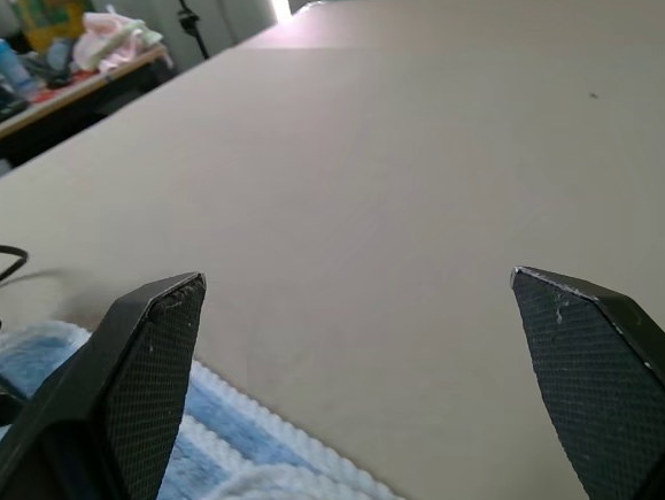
Comparing how far the spot at pixel [138, 493] and the spot at pixel [15, 406] are from the camera, the nearer is the spot at pixel [138, 493].
The z-distance from the camera to the spot at pixel [20, 355] is 21.7 cm.
The spot at pixel [538, 338] has a depth from the camera of 9.3 cm.
For the spot at pixel [649, 483] versus the spot at pixel [363, 428], closer to the camera is the spot at pixel [649, 483].
From where the picture was taken, the spot at pixel [340, 408] is about 16.4 cm away.
